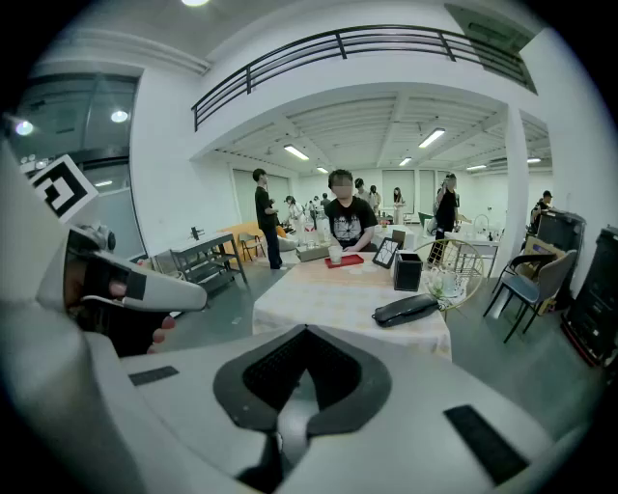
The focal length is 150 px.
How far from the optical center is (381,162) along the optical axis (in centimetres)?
480.6

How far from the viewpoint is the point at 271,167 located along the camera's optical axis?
4.435 metres

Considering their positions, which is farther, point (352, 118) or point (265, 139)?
point (265, 139)

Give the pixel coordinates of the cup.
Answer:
(336, 254)

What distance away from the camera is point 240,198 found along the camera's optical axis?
3565 mm

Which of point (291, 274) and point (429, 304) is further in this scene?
point (291, 274)

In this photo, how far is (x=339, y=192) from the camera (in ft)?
3.768

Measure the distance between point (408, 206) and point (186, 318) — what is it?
7.002m

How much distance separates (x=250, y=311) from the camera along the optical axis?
4.891 feet

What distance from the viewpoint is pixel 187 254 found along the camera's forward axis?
1.270 m

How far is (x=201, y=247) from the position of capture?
140.7cm

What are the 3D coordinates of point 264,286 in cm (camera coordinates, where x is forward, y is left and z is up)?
(200.3, 64.6, -50.6)

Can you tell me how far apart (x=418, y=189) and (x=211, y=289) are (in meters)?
7.048

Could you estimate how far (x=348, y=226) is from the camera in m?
1.244

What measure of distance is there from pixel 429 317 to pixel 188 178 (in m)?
3.663

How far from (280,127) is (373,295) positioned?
301.0cm

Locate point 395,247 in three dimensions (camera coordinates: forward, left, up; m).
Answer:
(0.640, -0.413, 0.016)

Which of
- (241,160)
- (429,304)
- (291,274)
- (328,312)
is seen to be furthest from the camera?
(241,160)
